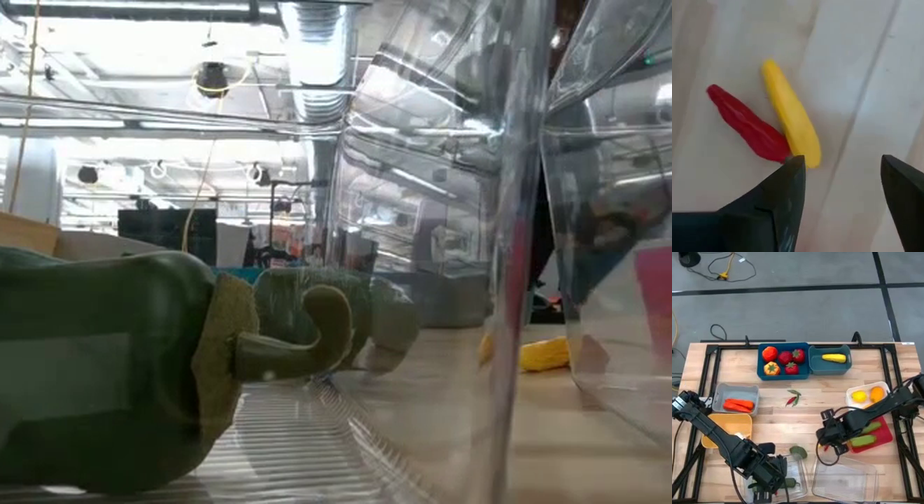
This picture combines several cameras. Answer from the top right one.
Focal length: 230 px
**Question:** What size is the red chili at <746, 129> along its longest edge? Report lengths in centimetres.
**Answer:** 5.2 centimetres

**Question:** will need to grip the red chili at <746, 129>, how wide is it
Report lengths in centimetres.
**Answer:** 1.4 centimetres

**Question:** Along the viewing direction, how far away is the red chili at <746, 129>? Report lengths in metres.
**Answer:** 0.123 metres

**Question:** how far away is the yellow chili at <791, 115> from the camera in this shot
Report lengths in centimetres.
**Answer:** 12.4 centimetres

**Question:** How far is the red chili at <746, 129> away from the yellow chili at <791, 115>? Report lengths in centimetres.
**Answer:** 2.6 centimetres

